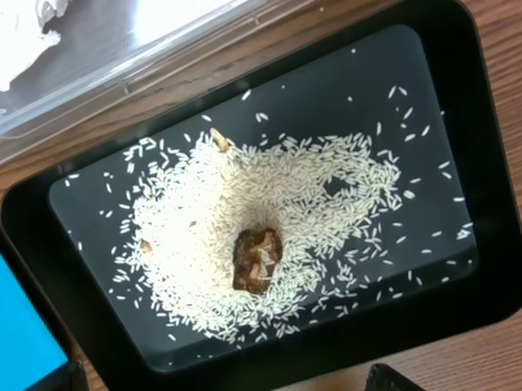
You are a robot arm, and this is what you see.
How far to the left or right of where the gripper is pointing is the black tray located at (x=159, y=390), in m? A rough figure will do. Number only. Count right as positive. Answer: -0.05
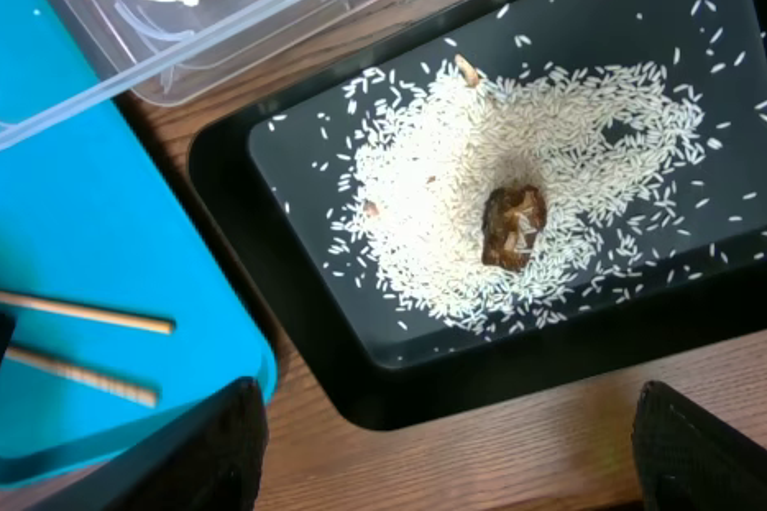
How far to the left or right of where the gripper is pointing is the black tray located at (x=403, y=378), in m? A rough figure will do. Number only. Positive means right. Answer: -0.03
